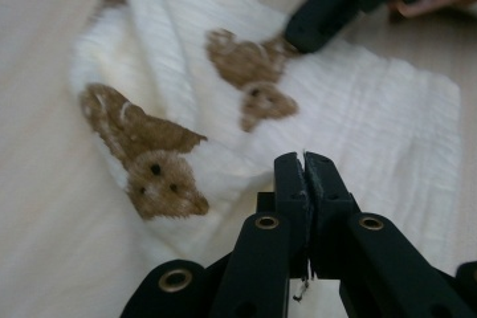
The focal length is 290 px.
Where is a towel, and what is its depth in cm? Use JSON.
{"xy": [374, 118], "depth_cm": 17.1}
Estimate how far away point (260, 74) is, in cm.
17.6
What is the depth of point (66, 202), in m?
0.132
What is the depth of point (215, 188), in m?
0.117
